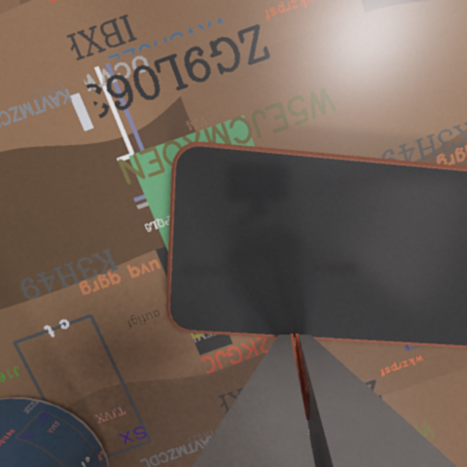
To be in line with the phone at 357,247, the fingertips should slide 25 millimetres to the right.
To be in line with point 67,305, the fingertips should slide 94 millimetres to the left.
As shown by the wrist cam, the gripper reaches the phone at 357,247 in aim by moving up.
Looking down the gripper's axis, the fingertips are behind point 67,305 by 7 millimetres.
